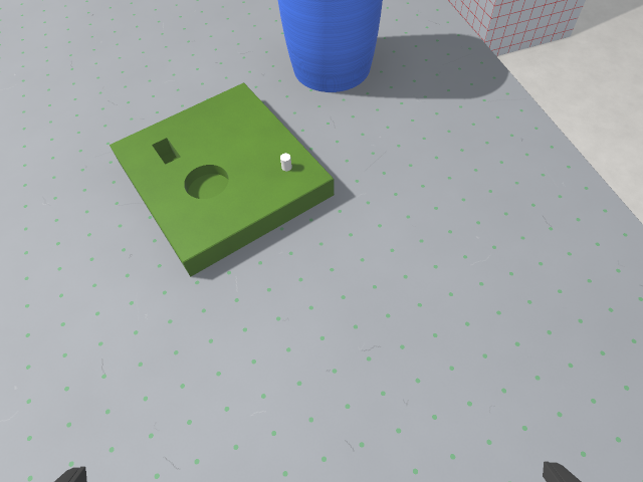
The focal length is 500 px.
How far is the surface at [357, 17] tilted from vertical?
Roughly 2 deg.
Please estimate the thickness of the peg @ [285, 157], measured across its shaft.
Roughly 0.6 centimetres.
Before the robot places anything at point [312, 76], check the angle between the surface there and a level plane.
Roughly 82 deg.
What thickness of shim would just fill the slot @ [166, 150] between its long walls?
Roughly 1.0 centimetres.
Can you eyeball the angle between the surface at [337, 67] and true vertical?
Roughly 7 deg.
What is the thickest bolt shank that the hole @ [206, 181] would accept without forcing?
Roughly 2.6 centimetres.
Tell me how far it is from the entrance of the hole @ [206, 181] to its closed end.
Roughly 0.8 centimetres.
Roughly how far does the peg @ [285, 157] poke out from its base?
Roughly 0.9 centimetres.
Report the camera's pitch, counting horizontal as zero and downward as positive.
Roughly 57 deg.
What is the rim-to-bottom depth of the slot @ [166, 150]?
Roughly 1.3 centimetres.
